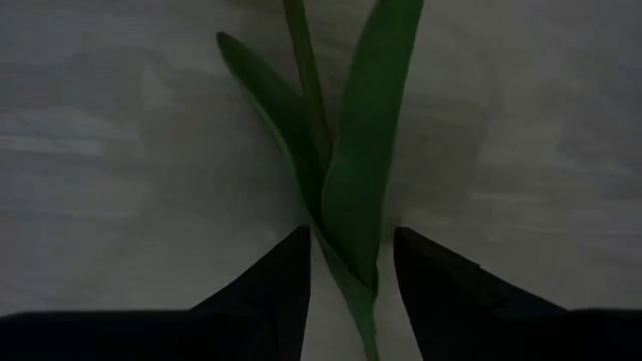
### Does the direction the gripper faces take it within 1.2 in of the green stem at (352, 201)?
Yes

